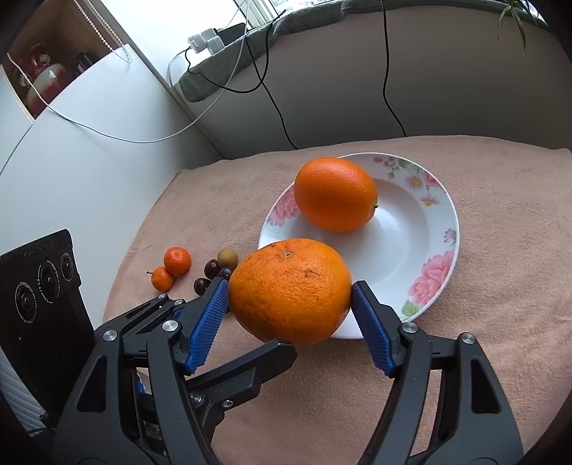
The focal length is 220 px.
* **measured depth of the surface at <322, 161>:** 7.1 in
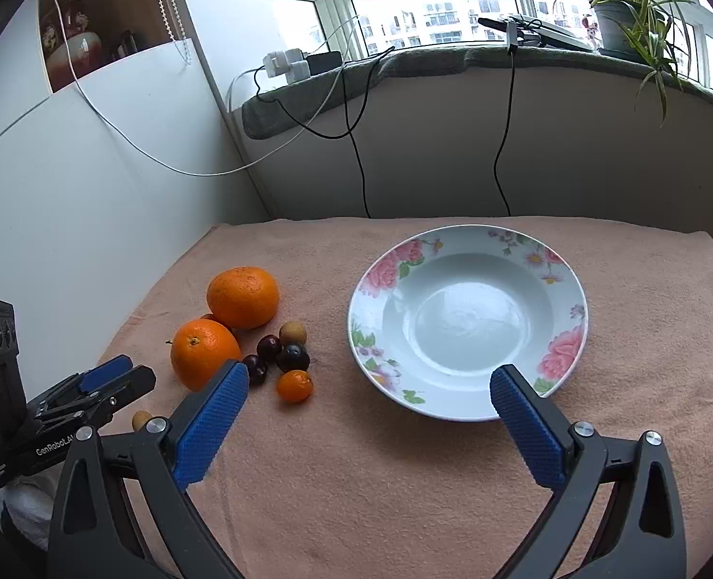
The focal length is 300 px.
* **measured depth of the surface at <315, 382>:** 8.9 in
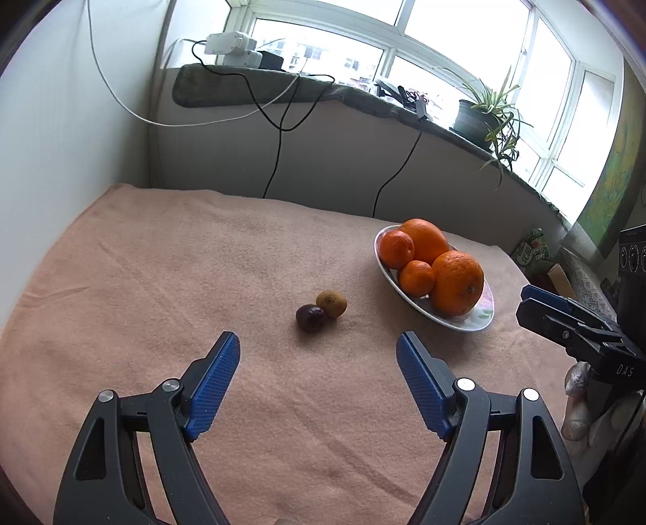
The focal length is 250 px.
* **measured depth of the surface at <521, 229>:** 27.1 in
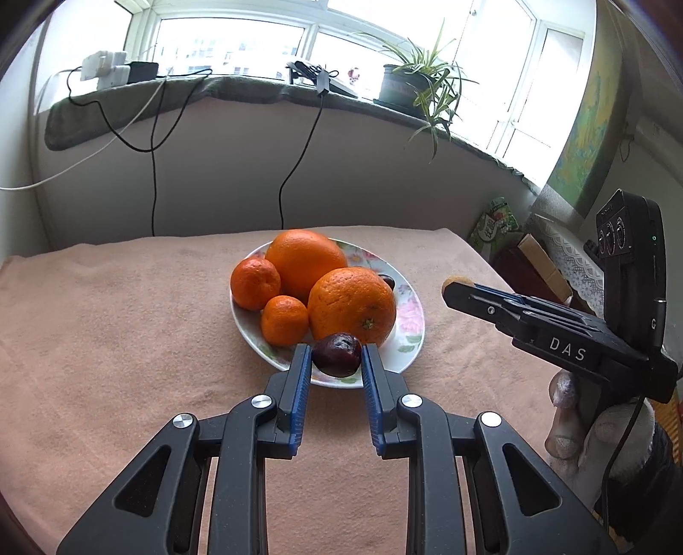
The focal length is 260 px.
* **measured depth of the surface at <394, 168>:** 20.6 in
